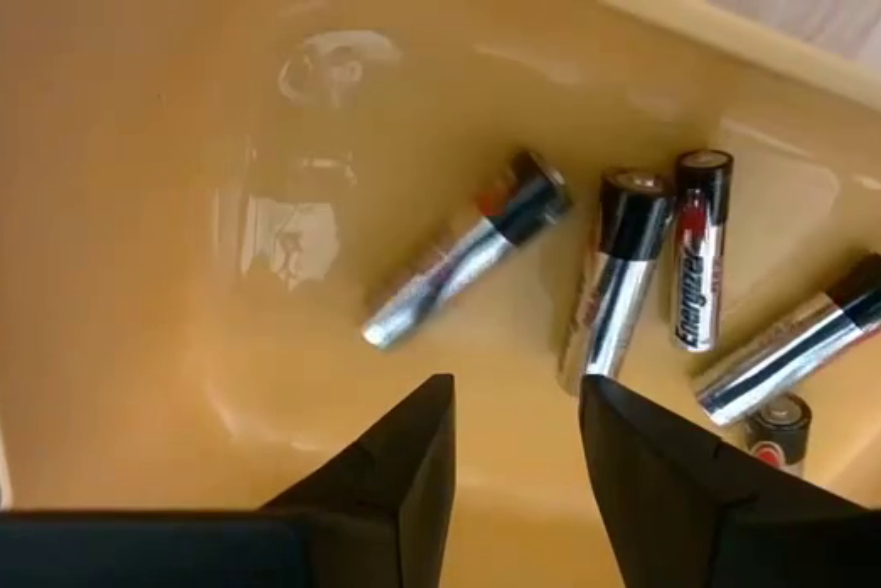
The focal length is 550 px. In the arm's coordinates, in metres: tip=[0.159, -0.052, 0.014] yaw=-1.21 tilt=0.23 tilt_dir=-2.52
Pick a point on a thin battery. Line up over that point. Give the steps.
Thin battery: at (635, 194)
Spot straight below the gripper: (503, 319)
Error right in the image ≈ 0.025 m
Error up in the image ≈ 0.035 m
Image right, in the arm's axes = (cos(yaw), sin(yaw)) = (cos(-1.21), sin(-1.21)) = (0.353, -0.936)
Image up, in the arm's axes = (-sin(yaw), cos(yaw)) = (0.936, 0.353)
Move = error right × image right + error up × image up = 0.025 × (0.353, -0.936) + 0.035 × (0.936, 0.353) = (0.042, -0.011) m
New position = tip + move = (0.159, -0.052) + (0.042, -0.011) = (0.201, -0.063) m
Distance to move = √(0.042² + (-0.011)²) = 0.043 m
Lined up already (within 0.02 m)? 0.043 ≥ 0.02, so no
